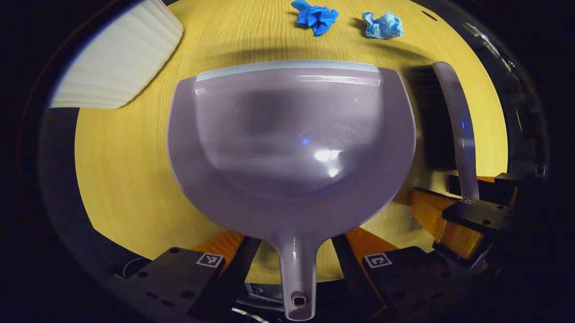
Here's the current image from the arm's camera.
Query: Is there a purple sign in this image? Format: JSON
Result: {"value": false}
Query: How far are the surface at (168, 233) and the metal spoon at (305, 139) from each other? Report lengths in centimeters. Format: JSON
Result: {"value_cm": null}
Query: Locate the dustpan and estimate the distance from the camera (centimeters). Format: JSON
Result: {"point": [294, 144], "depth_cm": 14.6}
